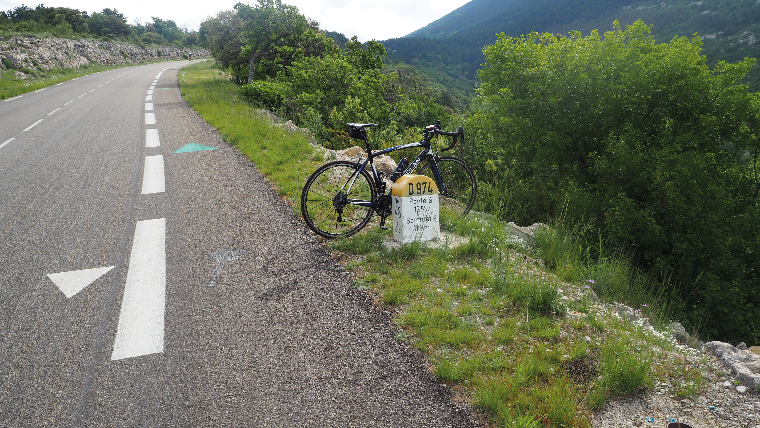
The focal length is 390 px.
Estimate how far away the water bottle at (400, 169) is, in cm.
466.8
